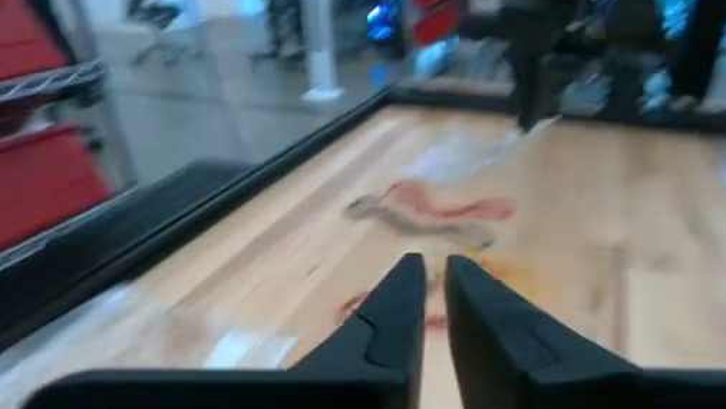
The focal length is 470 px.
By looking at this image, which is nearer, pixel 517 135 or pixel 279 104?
pixel 517 135

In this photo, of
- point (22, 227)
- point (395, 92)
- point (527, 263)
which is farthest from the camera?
point (22, 227)

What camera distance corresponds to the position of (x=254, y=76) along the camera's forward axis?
438.9cm

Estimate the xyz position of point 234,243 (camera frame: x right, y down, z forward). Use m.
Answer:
(-0.112, 0.034, 0.415)

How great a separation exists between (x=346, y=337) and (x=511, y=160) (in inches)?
20.00

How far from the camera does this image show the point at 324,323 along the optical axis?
31.8 centimetres

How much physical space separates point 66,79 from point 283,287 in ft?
3.432

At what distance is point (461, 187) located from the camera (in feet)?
1.580

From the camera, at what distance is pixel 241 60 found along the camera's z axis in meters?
4.885

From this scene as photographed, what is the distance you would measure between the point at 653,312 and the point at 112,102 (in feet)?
14.050

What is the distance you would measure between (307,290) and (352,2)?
512.8cm

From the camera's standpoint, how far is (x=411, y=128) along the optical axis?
25.72 inches

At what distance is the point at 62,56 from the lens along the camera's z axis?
1109mm

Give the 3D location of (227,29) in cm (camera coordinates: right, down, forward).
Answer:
(-152.7, -198.4, 533.3)

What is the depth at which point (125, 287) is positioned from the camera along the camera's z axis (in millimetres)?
360

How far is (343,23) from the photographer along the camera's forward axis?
16.552ft

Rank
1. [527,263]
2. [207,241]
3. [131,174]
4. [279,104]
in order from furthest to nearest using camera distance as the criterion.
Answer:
[279,104] → [131,174] → [207,241] → [527,263]

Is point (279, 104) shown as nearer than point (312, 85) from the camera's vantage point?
Yes

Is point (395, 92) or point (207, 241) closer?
point (207, 241)

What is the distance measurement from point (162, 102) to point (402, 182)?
372.2cm

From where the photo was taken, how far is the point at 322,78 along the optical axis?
3.796m

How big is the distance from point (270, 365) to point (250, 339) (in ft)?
0.093

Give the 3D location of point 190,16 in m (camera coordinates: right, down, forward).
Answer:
(-1.911, -2.089, 5.245)
